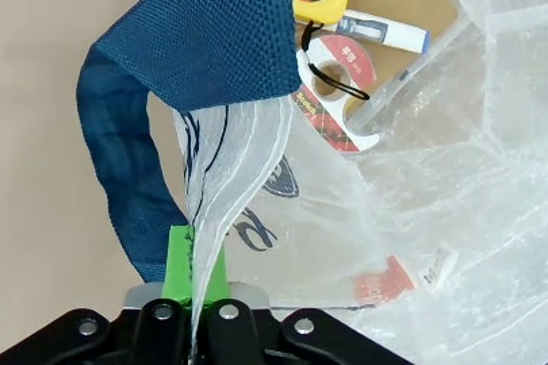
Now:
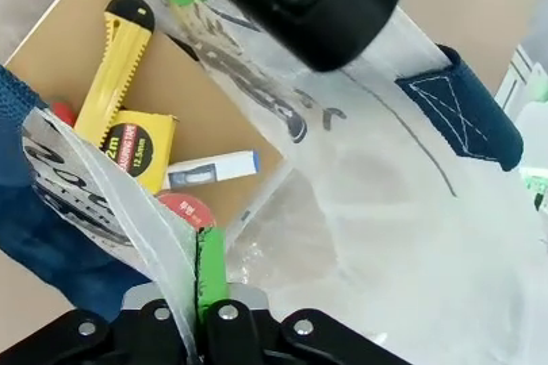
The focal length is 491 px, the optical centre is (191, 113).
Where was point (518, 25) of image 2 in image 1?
out of view
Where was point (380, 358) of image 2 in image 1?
on the gripper
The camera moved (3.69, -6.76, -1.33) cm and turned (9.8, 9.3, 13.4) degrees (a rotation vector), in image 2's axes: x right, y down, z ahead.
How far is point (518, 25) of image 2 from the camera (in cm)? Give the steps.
Match in image 1: out of view, so can't triangulate
Depth by eye ≈ 56.2 cm
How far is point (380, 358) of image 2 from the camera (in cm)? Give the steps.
Match in image 1: it moves with the camera, so can't triangulate
Depth by eye ≈ 8.8 cm
